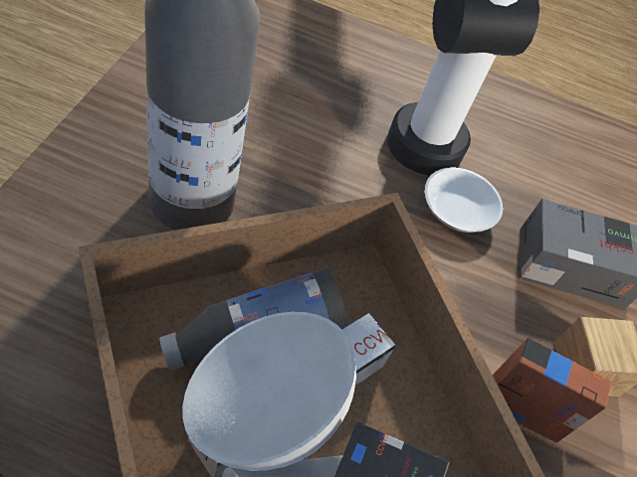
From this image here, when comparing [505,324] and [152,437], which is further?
[505,324]

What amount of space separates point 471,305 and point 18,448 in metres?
0.44

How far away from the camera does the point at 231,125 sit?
0.57 metres

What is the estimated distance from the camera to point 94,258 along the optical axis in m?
0.56

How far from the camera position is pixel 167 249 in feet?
1.93

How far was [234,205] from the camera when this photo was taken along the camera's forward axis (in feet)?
2.32

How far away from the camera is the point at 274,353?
543mm

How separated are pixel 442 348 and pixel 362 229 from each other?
0.14m

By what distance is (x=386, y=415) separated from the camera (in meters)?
0.60

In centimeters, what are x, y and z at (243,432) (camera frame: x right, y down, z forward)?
(-5.7, 14.8, 51.0)

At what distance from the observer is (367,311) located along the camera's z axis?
657 millimetres

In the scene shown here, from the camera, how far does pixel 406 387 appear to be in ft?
2.02

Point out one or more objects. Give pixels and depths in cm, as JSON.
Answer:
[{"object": "bowl", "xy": [463, 200], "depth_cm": 76.8}, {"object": "box", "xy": [579, 253], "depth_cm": 68.2}]

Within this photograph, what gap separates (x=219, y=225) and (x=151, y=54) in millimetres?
157

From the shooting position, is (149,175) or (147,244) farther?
(149,175)

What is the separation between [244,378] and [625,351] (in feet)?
1.17

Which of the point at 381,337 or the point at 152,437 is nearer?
the point at 152,437

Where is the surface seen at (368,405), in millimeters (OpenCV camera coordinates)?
(45, 150, 599)
